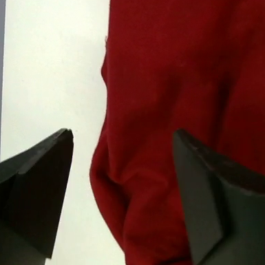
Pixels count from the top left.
Straight-line distance, gripper fingertips to the red shirt located at (220, 72)? Tell me briefly.
About 73 millimeters.
